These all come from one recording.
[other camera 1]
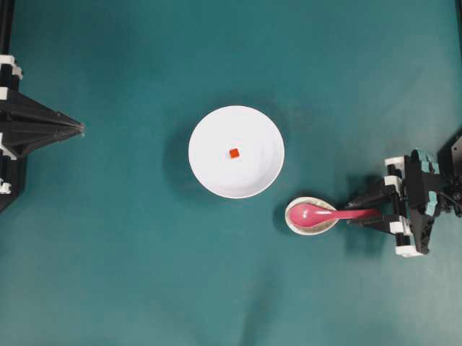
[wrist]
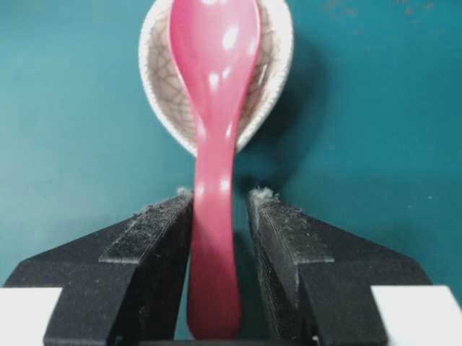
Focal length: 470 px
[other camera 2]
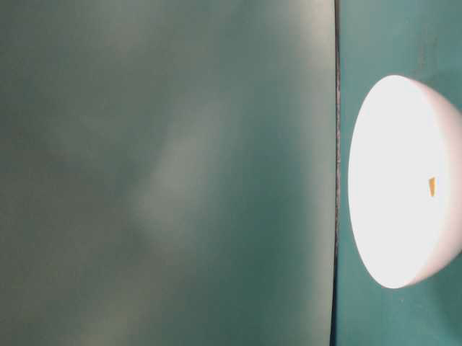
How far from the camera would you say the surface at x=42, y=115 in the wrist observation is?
8.2 inches
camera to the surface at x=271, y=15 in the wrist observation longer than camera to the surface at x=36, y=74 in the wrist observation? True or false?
False
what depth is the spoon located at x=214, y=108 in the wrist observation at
7.0 inches
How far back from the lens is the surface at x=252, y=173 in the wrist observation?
7.3 inches
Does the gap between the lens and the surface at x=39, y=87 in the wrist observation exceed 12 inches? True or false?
False
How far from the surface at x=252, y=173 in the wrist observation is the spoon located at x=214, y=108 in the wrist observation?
1.1 inches
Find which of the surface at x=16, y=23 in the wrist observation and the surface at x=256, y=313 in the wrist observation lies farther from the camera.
The surface at x=16, y=23 in the wrist observation
